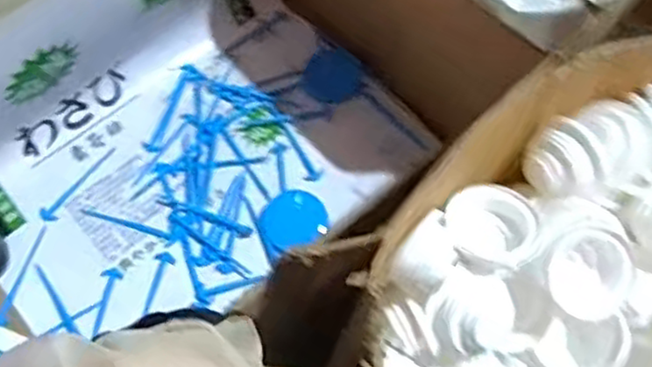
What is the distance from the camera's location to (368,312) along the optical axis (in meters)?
0.468

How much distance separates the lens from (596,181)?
1.973ft

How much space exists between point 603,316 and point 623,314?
2.5 cm

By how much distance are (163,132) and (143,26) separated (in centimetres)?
14.6

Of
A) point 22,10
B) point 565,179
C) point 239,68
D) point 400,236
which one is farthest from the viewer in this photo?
point 239,68

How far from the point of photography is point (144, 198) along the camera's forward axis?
2.884 feet

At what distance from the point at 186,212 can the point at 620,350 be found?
505 mm

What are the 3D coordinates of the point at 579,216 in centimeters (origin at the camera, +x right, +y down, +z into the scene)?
(19.6, 2.4, 58.7)

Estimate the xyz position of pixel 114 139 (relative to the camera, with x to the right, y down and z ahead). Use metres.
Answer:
(-0.288, -0.059, 0.908)

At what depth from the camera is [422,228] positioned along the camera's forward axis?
54.7 cm

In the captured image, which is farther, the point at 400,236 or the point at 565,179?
the point at 565,179

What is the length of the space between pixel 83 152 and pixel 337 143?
34.4 centimetres

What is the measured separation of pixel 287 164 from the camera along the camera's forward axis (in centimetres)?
92.1

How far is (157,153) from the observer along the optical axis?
0.910 metres

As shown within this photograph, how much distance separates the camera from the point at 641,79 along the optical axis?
647 mm

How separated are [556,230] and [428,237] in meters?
0.111

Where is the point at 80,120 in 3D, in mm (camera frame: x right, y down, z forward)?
(-335, -85, 902)

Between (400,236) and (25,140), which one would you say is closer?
(400,236)

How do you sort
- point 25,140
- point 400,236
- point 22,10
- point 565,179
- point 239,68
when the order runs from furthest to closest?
point 239,68 > point 25,140 > point 22,10 > point 565,179 > point 400,236

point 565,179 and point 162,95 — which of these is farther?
point 162,95

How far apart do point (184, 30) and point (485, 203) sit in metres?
0.524

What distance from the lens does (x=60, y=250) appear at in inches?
32.62

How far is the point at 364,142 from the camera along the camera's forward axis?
94.4cm
